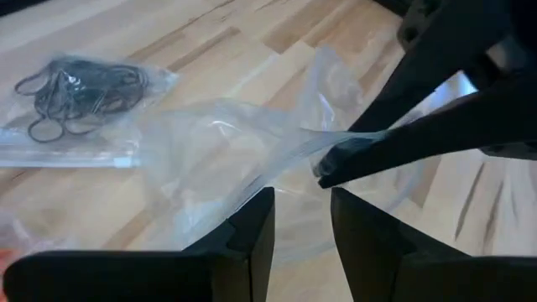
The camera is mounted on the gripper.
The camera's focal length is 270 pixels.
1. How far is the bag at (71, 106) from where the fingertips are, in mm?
278 mm in a straight line.
